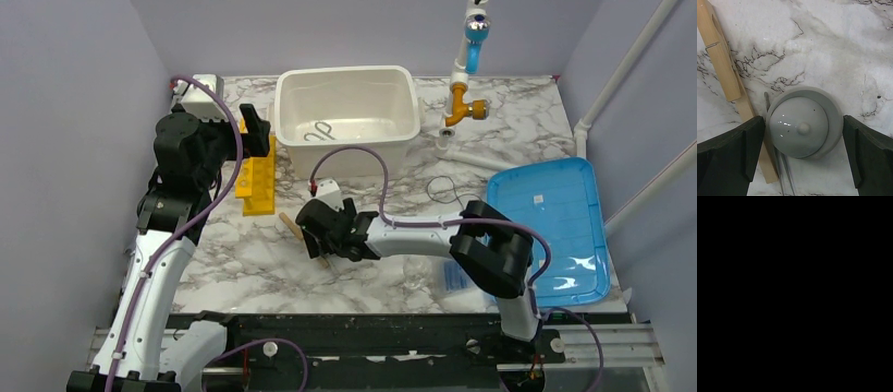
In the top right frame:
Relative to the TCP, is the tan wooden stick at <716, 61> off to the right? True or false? false
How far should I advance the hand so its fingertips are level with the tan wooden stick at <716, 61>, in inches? 1.2 in.
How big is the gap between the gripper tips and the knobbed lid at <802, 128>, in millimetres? Approximately 24 mm.
